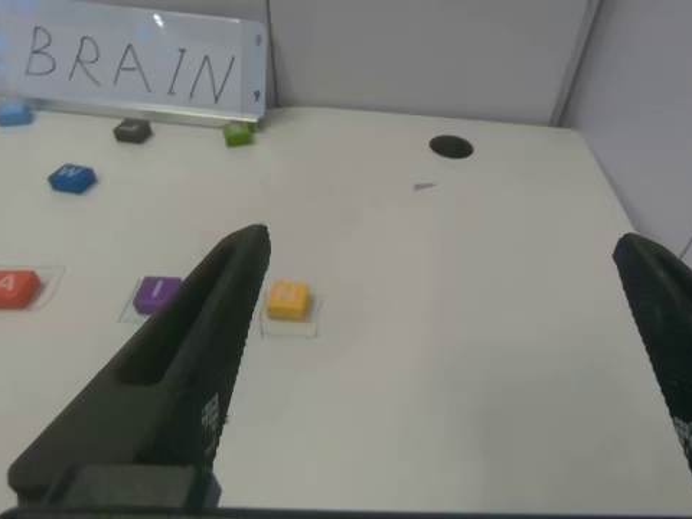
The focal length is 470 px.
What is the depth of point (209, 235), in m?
0.453
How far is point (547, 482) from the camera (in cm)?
31.2
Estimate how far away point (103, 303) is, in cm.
38.2
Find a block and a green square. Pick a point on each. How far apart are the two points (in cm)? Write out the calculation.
Block: at (7, 293), depth ≈ 36.2 cm
Green square: at (238, 136), depth ≈ 56.3 cm
Offset across the image ≈ 20.9 cm
Depth offset = 56.3 − 36.2 = 20.1 cm
Total distance = √(offset across the image² + depth offset²) = √(20.9² + 20.1²) = 29.0 cm
